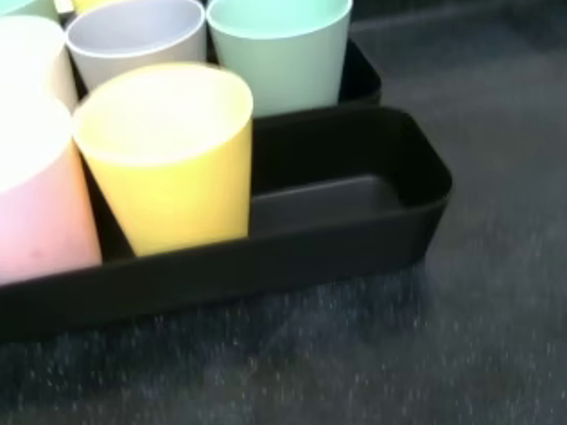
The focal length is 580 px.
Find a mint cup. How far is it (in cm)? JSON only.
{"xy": [277, 17], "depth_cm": 33.2}
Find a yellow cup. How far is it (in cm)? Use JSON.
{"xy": [160, 122], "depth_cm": 26.9}
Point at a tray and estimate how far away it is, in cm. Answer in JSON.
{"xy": [348, 169], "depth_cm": 32.4}
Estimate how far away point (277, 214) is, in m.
0.318
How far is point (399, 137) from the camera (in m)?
0.304
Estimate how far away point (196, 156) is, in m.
0.216
